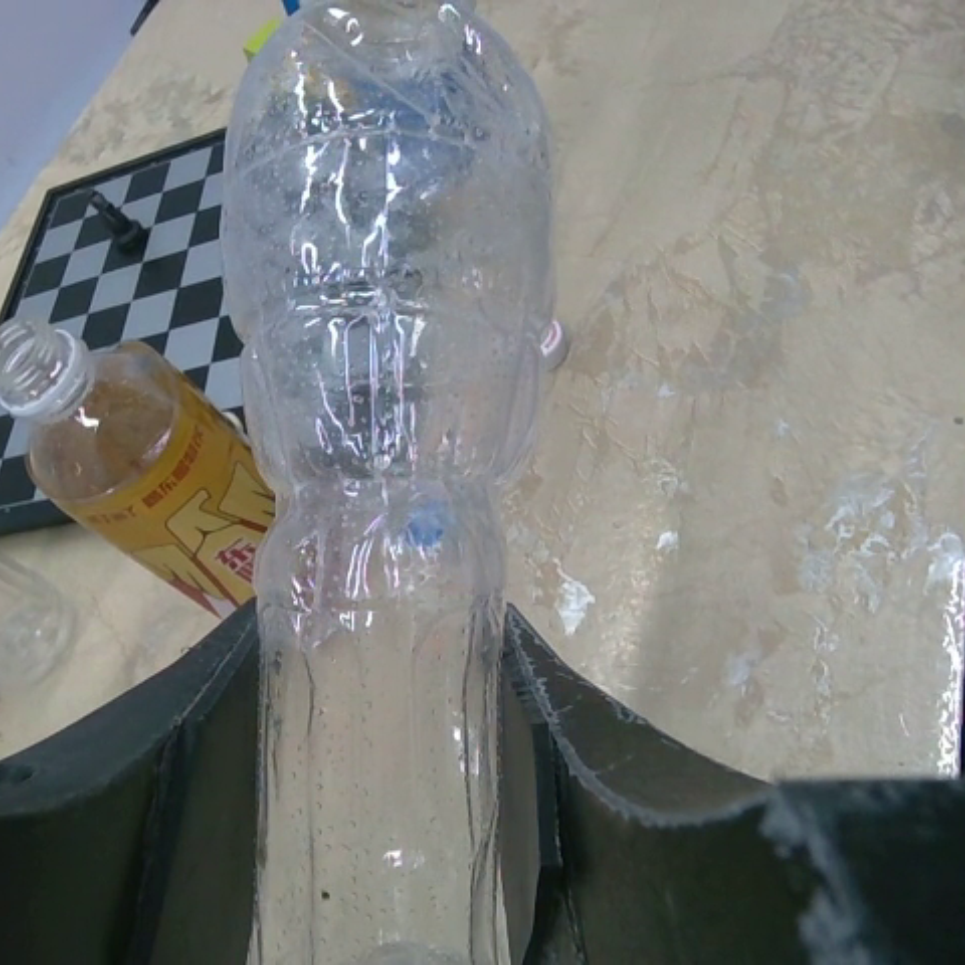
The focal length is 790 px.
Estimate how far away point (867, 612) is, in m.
0.29
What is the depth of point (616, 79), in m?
0.48
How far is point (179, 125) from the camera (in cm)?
64.5
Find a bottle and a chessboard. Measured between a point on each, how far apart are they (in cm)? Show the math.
Bottle: at (133, 453), depth ≈ 25.4 cm
Chessboard: at (155, 296), depth ≈ 50.1 cm
Difference across the image ≈ 13.6 cm
Depth difference = 50.1 - 25.4 = 24.7 cm
Straight-line distance = sqrt(difference across the image^2 + depth difference^2) = sqrt(13.6^2 + 24.7^2) = 28.2 cm
